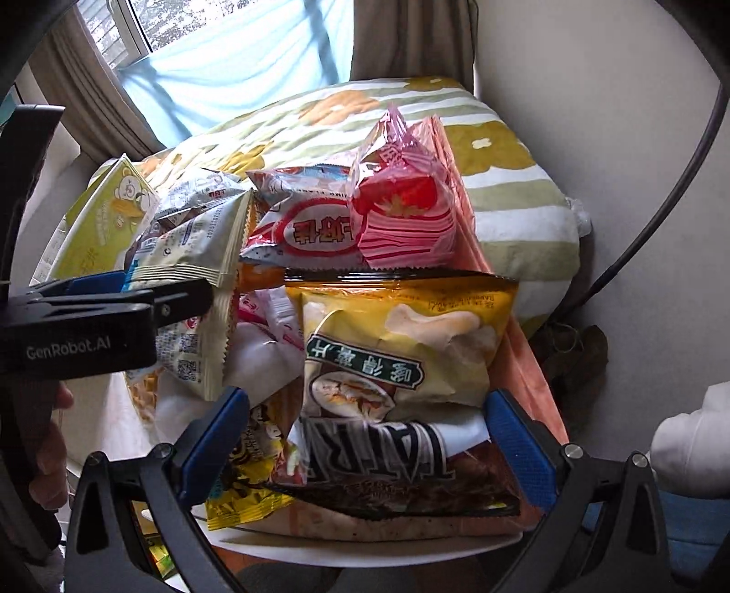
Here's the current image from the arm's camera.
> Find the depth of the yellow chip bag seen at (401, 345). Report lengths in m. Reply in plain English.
Measured from the camera, the yellow chip bag seen at (401, 345) is 0.097m away.
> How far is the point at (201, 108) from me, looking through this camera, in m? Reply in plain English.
The estimated depth of the point at (201, 108) from the camera is 1.032m.
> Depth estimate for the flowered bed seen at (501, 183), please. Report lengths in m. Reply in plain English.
From where the picture was taken, the flowered bed seen at (501, 183) is about 0.475m away.
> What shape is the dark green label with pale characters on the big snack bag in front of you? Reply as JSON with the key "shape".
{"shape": "elongated rectangle"}
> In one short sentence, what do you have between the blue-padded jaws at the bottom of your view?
A large, shiny snack bag with yellow, white and brown parts is between the jaws.
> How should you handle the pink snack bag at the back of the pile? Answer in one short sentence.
Grip it gently by its edge so that the bag doesn't burst and its contents aren't crushed.
